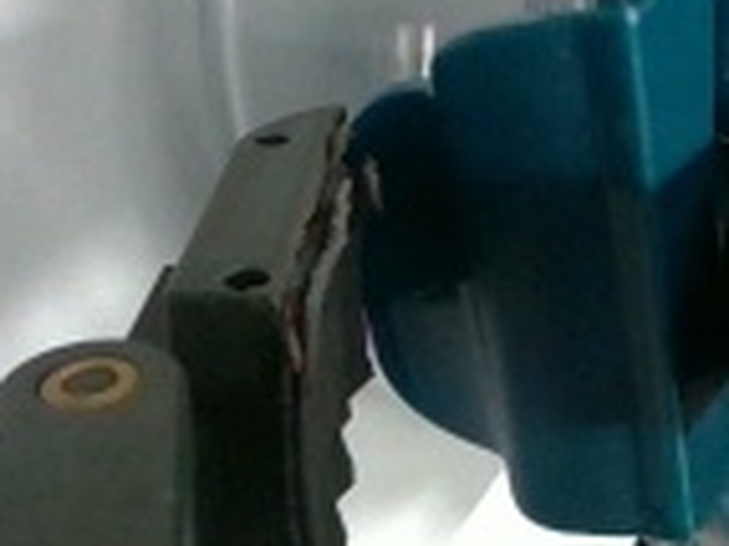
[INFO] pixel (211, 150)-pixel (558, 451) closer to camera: Pixel (558, 451).
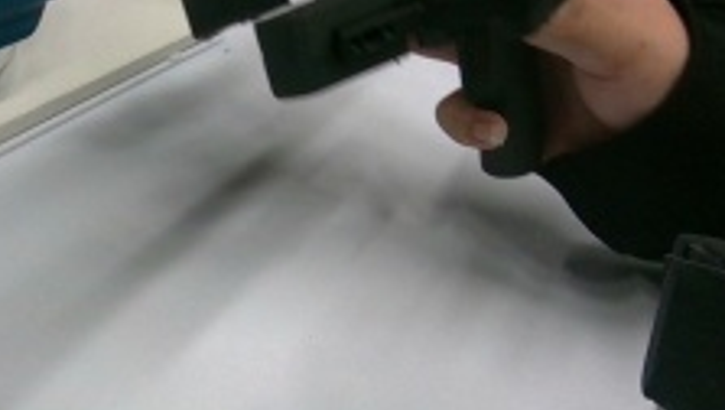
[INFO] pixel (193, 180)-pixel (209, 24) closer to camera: Pixel (209, 24).
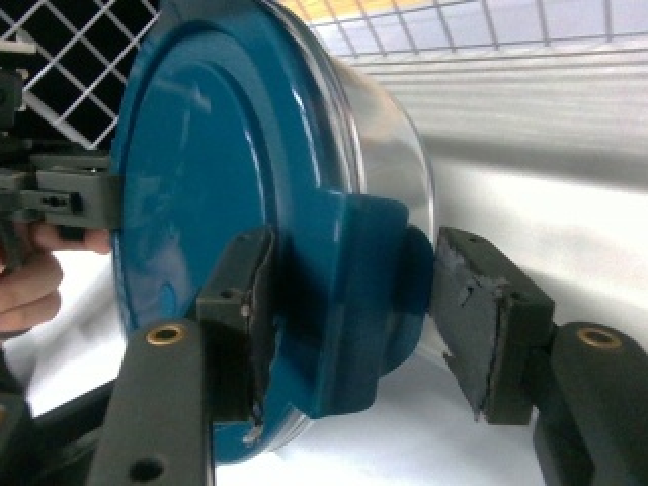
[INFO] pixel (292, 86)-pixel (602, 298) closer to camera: Pixel (292, 86).
